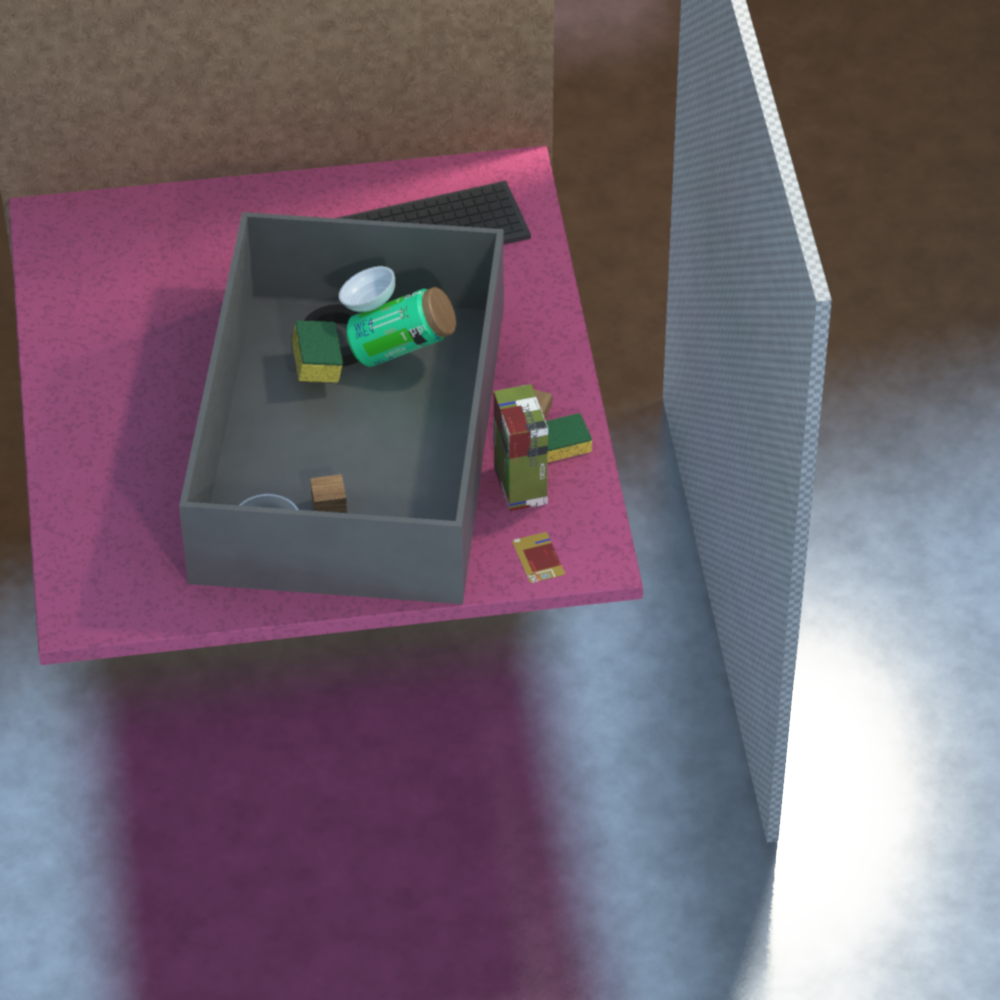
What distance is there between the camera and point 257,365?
526.5 cm

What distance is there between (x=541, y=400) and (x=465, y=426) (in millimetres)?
121

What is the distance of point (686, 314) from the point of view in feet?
18.80

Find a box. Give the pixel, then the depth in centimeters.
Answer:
[520, 447], 497.1 centimeters

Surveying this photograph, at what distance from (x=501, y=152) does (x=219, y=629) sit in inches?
42.36

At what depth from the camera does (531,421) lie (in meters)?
4.96

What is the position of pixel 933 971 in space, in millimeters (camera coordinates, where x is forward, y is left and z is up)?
(5315, -668, -727)

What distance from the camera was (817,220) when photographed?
642.0 cm

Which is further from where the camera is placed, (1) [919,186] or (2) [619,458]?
(1) [919,186]

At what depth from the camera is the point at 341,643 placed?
226.44 inches

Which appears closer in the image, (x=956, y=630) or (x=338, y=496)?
(x=338, y=496)

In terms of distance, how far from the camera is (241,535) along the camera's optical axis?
4.89 m

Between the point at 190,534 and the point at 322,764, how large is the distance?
80.0cm

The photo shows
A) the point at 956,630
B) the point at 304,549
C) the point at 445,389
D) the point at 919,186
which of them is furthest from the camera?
the point at 919,186

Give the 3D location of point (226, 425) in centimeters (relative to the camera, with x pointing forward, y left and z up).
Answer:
(518.3, 41.1, 11.2)

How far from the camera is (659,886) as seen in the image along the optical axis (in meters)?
5.42

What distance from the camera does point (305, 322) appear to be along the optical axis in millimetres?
5225

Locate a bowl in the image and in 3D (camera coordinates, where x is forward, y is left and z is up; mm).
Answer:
(368, 289), at (5239, 200, 320)

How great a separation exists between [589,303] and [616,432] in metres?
0.32
